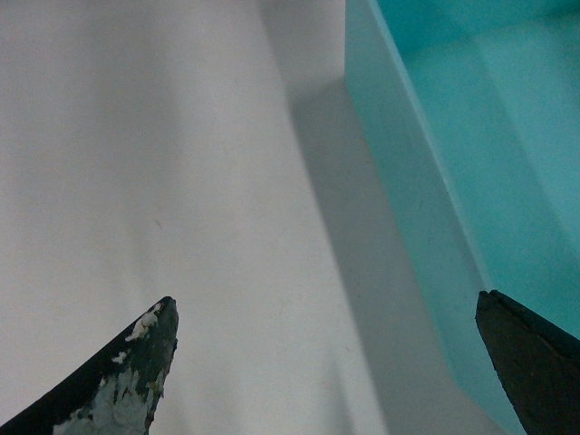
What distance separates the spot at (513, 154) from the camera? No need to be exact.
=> 24 centimetres
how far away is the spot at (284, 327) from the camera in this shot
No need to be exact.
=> 21 centimetres
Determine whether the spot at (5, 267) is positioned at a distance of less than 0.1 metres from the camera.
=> no
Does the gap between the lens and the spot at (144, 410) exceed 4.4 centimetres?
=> yes
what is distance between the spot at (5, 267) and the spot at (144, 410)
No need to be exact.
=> 20 centimetres
